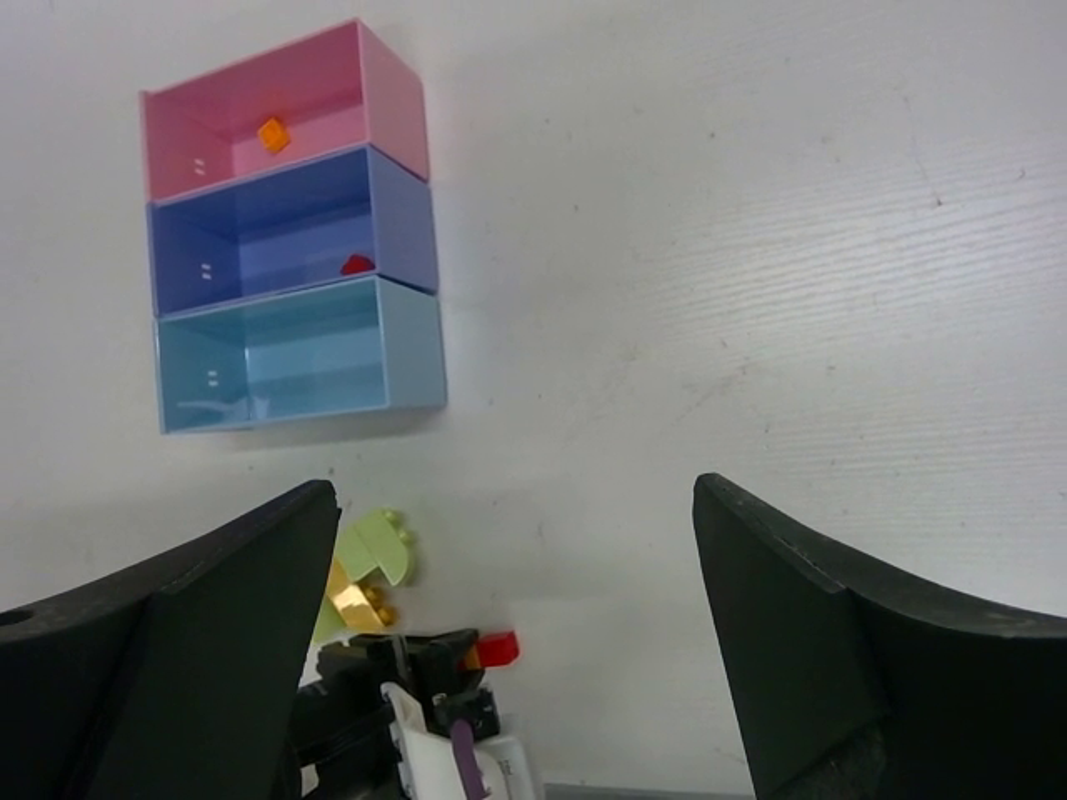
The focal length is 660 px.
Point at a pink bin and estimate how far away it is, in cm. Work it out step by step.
Position in the image: (342, 92)
Opposite edges: (143, 119), (423, 98)
Size in pixels = √((423 - 143)² + (119 - 98)²) = 281 px
True size ≈ 18.1 cm
Depth = focal length · true size / size in pixels = 660 · 18.1 / 281 = 42.5 cm
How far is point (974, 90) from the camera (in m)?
0.331
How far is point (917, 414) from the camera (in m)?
0.338
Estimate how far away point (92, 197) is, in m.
0.537
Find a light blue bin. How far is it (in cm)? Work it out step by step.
Position in the image: (350, 345)
Opposite edges: (159, 368), (439, 337)
Size in pixels = √((439 - 159)² + (368 - 337)²) = 282 px
True size ≈ 17.9 cm
Depth = focal length · true size / size in pixels = 660 · 17.9 / 282 = 41.9 cm
